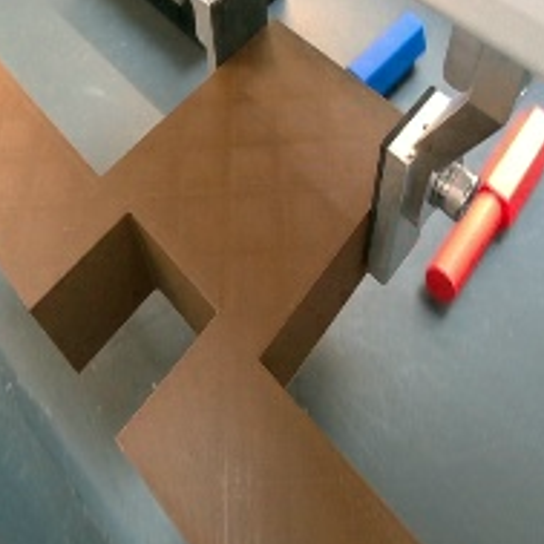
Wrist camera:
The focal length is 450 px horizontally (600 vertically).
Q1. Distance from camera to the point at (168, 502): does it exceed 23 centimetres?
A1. Nope

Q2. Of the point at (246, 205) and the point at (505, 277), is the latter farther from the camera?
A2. Yep

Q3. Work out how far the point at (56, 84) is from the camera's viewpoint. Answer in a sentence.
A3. The z-distance from the camera to the point at (56, 84) is 25.2 centimetres.

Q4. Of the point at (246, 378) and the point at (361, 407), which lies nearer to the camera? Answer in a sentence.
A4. Between the point at (246, 378) and the point at (361, 407), the one more in the foreground is the point at (246, 378).

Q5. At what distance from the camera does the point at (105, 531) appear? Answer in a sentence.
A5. The depth of the point at (105, 531) is 16.3 centimetres.

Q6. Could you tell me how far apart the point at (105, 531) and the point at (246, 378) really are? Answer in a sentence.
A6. The segment joining the point at (105, 531) and the point at (246, 378) has a length of 9.6 centimetres.

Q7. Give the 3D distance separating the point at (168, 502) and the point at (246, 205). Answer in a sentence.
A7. Taking depth into account, the point at (168, 502) and the point at (246, 205) are 5.9 centimetres apart.

